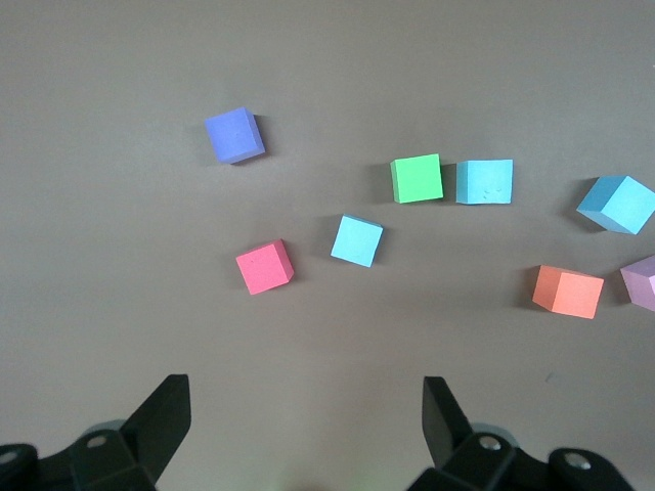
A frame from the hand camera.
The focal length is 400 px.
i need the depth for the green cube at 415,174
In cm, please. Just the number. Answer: 55
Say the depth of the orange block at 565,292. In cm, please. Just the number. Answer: 56
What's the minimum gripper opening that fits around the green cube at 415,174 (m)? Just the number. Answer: 0.07
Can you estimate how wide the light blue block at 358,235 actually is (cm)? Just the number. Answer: 6
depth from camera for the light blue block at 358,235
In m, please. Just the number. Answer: 0.56
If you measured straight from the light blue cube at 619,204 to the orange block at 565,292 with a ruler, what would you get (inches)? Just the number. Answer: 6
